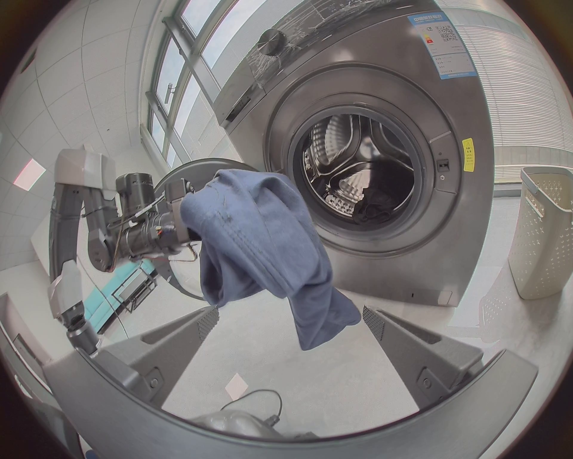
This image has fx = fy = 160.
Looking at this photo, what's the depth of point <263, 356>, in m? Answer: 0.508 meters
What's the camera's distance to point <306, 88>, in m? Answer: 0.230 meters
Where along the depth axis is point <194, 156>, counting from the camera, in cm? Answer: 200.5 centimeters
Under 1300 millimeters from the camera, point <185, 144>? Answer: no
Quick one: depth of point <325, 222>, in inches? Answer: 17.4 inches
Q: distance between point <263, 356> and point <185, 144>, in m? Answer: 2.729 meters
